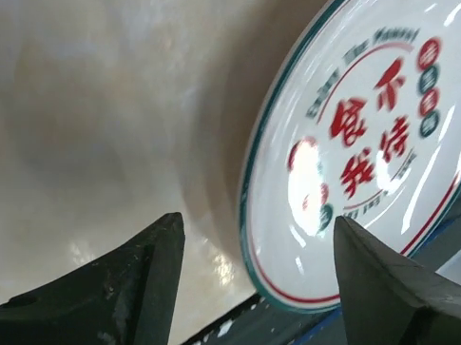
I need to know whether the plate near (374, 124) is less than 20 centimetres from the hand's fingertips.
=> yes
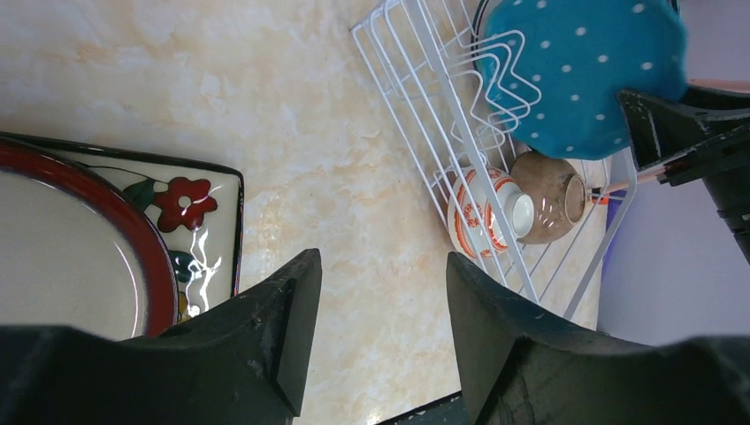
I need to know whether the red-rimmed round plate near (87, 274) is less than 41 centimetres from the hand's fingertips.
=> yes
